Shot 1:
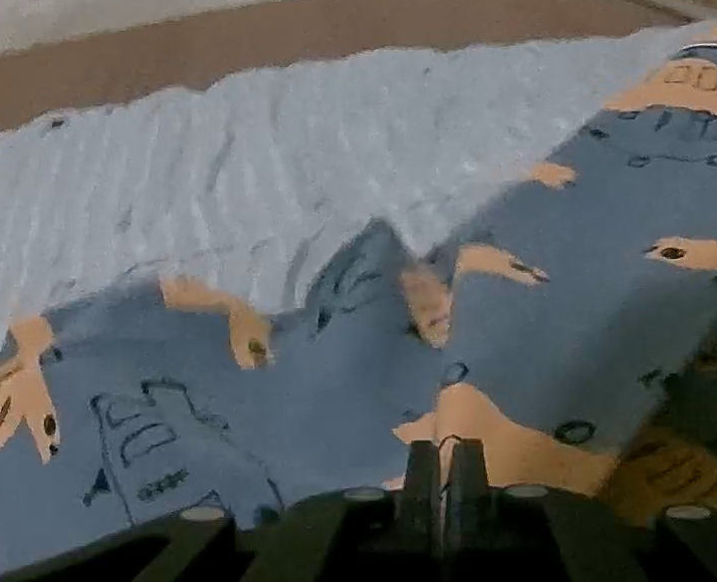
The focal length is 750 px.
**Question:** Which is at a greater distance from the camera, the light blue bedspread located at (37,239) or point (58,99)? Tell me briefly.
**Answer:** Point (58,99) is further.

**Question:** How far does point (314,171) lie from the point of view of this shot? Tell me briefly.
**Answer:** Close to 445 mm.

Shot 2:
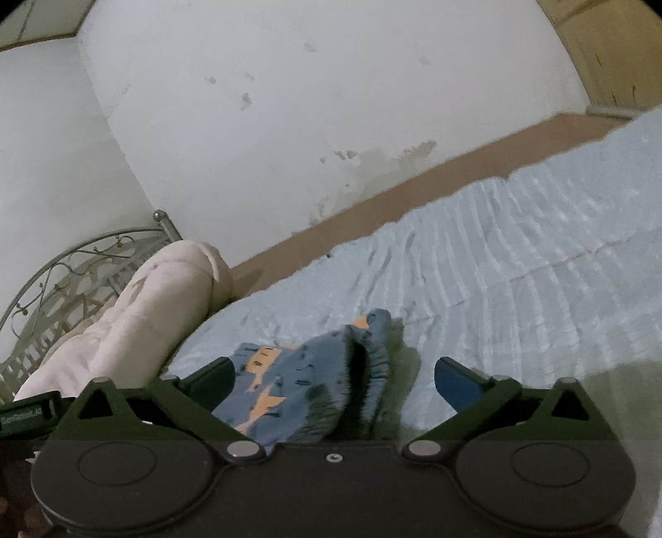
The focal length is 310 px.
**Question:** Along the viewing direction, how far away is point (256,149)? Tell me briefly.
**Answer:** Depth: 1329 mm.

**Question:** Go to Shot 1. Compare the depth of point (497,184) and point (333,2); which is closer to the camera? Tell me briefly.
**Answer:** Point (497,184) sits closer.

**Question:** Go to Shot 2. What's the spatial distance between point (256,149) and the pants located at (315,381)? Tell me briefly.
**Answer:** I get 1380 mm.

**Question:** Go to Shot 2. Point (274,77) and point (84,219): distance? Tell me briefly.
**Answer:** That's roughly 1237 mm.

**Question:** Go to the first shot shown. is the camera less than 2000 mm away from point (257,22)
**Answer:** Yes

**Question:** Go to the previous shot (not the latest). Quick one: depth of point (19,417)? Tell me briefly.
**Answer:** I'd say 231 mm.

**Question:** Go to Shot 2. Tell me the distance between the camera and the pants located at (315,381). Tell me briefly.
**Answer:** I'd say 191 mm.

